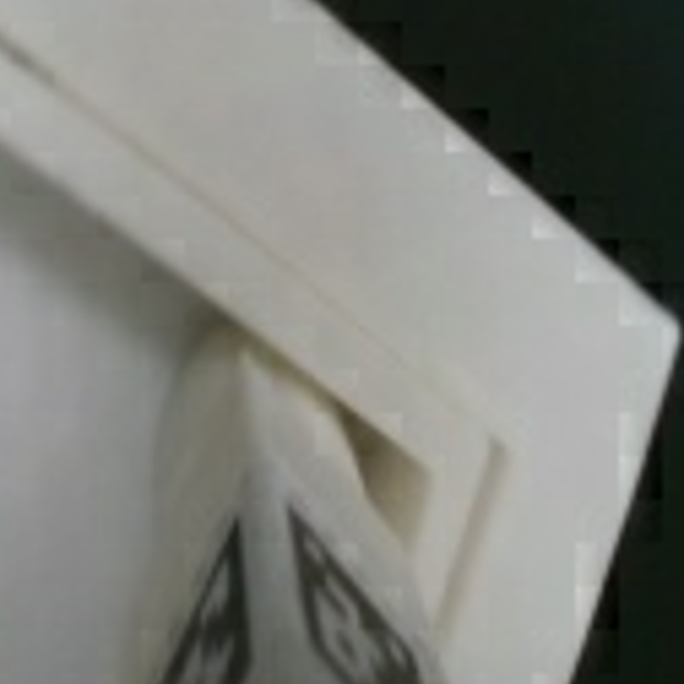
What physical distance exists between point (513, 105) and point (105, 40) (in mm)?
73

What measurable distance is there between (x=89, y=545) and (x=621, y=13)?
10.5cm

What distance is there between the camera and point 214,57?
11.1 cm

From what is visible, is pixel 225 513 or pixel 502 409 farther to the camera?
pixel 502 409

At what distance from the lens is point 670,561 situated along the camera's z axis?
6.72 inches

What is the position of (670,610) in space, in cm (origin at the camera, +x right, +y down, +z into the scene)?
(6.3, 2.9, 17.3)

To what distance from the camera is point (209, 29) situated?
111 mm

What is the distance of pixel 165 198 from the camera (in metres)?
0.113

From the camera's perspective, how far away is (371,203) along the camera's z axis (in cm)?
11.8

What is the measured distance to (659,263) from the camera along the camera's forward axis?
16.0 centimetres

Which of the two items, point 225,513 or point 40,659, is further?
point 40,659

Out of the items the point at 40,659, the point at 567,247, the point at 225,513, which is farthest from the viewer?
the point at 40,659

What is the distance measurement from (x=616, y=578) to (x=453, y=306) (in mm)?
66

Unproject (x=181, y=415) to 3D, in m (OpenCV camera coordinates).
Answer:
(-0.025, 0.007, 0.135)

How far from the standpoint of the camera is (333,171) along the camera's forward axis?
116 mm

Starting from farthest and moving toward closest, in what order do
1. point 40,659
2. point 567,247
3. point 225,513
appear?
point 40,659
point 567,247
point 225,513

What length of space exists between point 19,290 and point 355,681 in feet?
0.258

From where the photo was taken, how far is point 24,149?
0.109m

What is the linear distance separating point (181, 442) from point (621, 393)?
6.5 centimetres

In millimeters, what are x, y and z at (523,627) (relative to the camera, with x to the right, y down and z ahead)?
(27, 24, 133)

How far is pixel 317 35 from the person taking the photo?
0.113 metres

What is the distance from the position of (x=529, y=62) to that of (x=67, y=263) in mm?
80

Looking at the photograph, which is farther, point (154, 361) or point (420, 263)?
point (154, 361)
